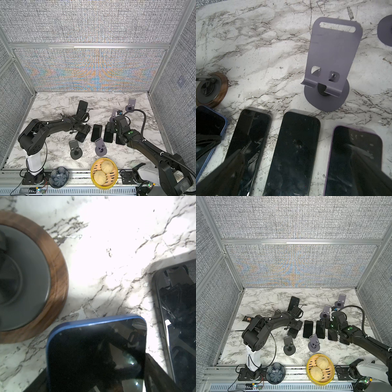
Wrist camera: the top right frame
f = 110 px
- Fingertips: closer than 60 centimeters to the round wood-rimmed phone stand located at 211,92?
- yes
